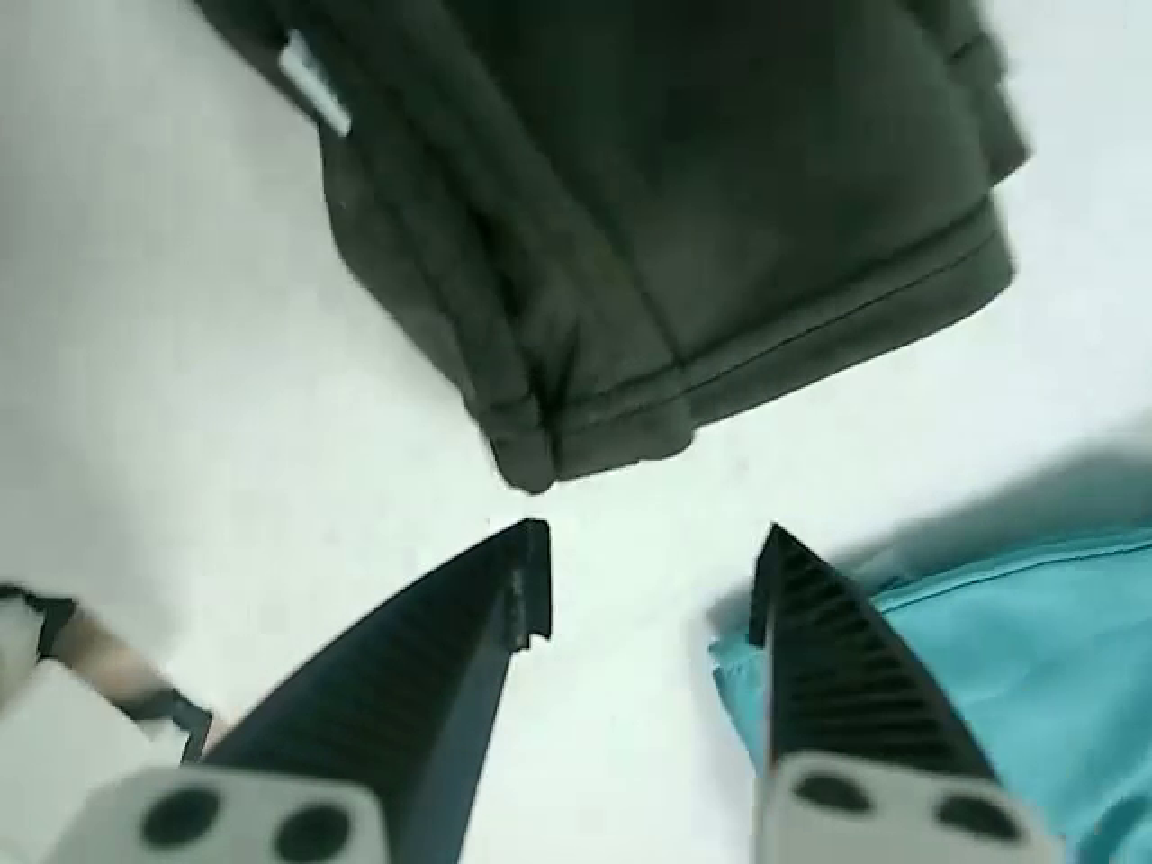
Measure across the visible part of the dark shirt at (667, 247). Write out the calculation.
Real size ≈ 15.1 cm
Edge pixels: (337, 247), (1007, 247)
Apparent size = 1007 - 337 = 670 px
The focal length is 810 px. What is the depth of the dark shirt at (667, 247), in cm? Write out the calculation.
Distance = focal length · real size / apparent size = 810 · 15.1 / 670 = 18.3 cm
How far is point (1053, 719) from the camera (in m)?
0.228
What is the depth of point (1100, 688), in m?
0.225
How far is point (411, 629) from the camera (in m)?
0.104
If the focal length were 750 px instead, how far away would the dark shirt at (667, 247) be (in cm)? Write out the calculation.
Distance = focal length · real size / apparent size = 750 · 15.1 / 670 = 16.9 cm
